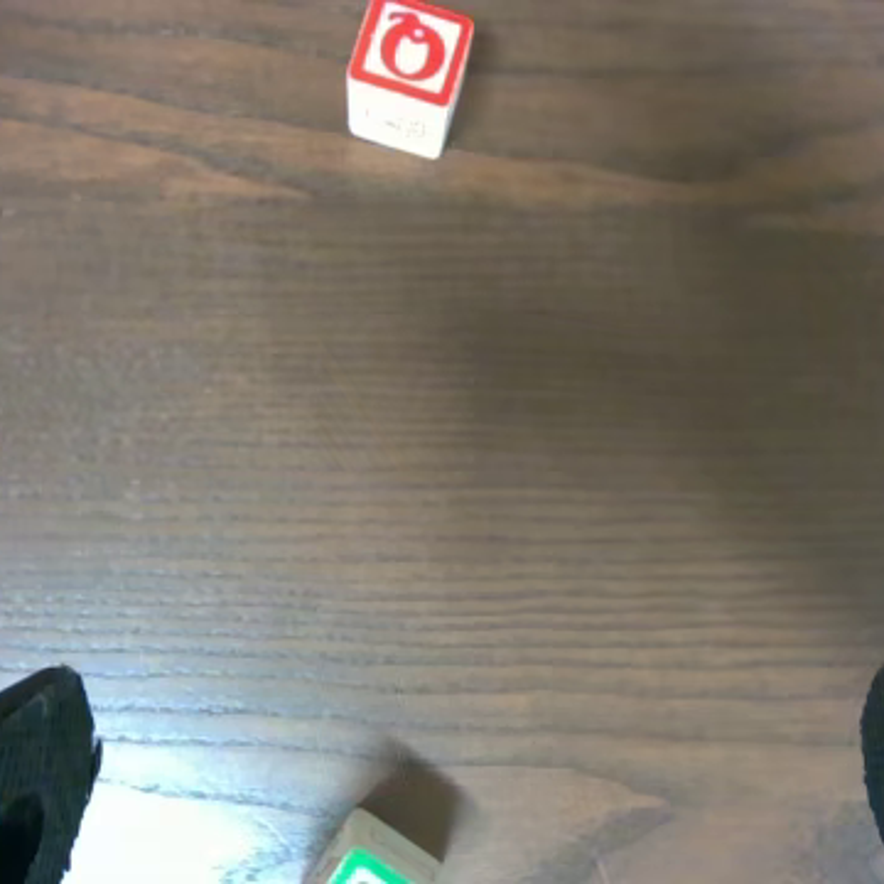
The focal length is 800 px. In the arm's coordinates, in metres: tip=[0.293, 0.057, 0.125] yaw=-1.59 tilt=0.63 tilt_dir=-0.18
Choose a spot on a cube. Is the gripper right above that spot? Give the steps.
Cube: at (411, 50)
Where the gripper would land: (412, 650)
Gap right in the picture ≈ -0.006 m
Gap up in the picture ≈ 0.164 m
Picture right, in the arm's axes = (cos(yaw), sin(yaw)) = (cos(-1.59), sin(-1.59)) = (-0.019, -1.000)
Picture up, in the arm's axes = (-sin(yaw), cos(yaw)) = (1.000, -0.019)
Move = gap right × picture right + gap up × picture up = -0.006 × (-0.019, -1.000) + 0.164 × (1.000, -0.019) = (0.164, 0.003) m
New position = tip + move = (0.293, 0.057) + (0.164, 0.003) = (0.457, 0.060) m
Length of the move = √(0.164² + 0.003²) = 0.164 m
Lined up (within 0.02 m)? 0.164 ≥ 0.02, so no
